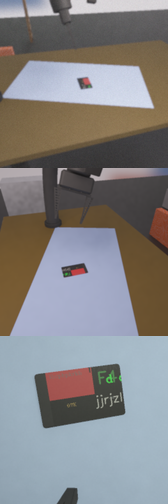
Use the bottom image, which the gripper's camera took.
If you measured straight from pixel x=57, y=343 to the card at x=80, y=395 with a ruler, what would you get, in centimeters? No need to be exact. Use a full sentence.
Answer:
Measured in 3D, the distance from pixel x=57, y=343 to the card at x=80, y=395 is 5 centimeters.
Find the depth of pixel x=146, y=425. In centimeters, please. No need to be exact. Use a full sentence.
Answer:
The depth of pixel x=146, y=425 is 33 centimeters.
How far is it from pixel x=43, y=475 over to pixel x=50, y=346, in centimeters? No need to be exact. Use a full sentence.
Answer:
Going straight from pixel x=43, y=475 to pixel x=50, y=346 covers 13 centimeters.
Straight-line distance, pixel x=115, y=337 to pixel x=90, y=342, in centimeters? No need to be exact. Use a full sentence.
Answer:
The distance of pixel x=115, y=337 from pixel x=90, y=342 is about 3 centimeters.
